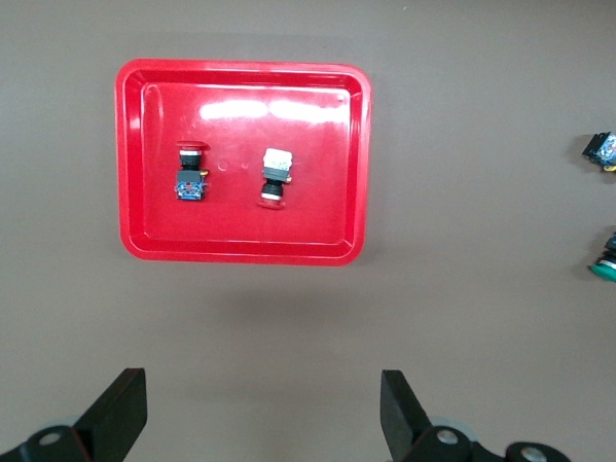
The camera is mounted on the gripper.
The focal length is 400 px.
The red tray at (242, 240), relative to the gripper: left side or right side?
left
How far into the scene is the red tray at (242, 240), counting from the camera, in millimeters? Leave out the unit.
570
